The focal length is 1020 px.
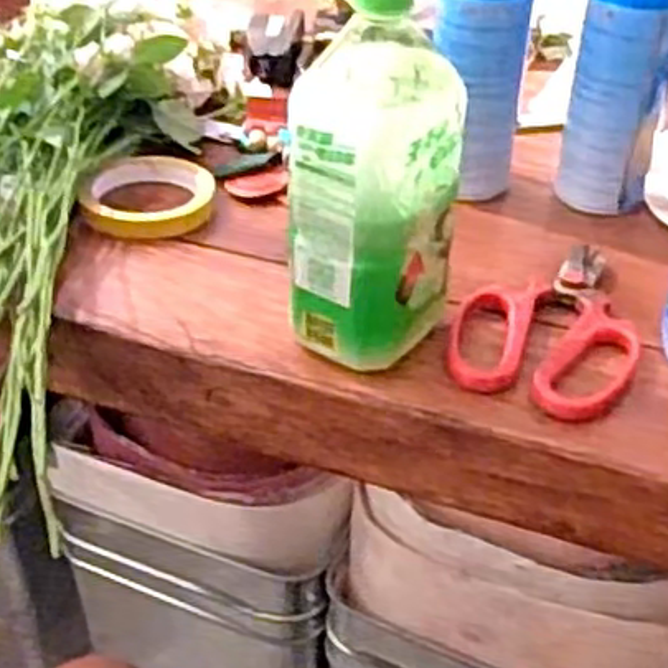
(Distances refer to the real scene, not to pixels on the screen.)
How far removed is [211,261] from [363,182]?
0.650ft

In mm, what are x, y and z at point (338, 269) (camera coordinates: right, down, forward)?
(3, -35, 560)

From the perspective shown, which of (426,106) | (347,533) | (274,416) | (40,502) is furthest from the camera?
(40,502)

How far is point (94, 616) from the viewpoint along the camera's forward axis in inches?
45.88

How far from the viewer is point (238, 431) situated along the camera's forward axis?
0.642m

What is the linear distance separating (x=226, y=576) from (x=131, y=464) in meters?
0.144

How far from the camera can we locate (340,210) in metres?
0.537

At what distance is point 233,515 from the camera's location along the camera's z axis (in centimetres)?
90.3

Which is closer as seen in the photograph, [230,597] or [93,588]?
[230,597]

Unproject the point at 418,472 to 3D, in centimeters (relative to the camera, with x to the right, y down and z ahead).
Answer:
(4.9, 8.2, 60.4)

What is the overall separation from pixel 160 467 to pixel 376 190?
0.474 meters

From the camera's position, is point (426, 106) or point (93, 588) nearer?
point (426, 106)

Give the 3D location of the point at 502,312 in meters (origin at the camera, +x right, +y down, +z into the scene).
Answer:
(0.106, -0.013, 0.650)

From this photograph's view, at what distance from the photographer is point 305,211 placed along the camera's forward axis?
55.2cm

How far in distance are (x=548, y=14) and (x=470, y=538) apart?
0.532 meters

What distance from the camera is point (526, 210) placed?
780 mm

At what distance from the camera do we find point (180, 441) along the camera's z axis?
0.905m

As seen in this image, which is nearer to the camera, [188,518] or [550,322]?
[550,322]

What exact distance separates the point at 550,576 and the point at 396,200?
0.362m

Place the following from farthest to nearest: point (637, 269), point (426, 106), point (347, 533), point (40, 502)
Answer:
point (40, 502) > point (347, 533) > point (637, 269) > point (426, 106)

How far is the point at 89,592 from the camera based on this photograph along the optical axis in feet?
3.793

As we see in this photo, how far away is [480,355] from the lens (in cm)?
61.0

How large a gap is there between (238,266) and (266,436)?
12.2 centimetres
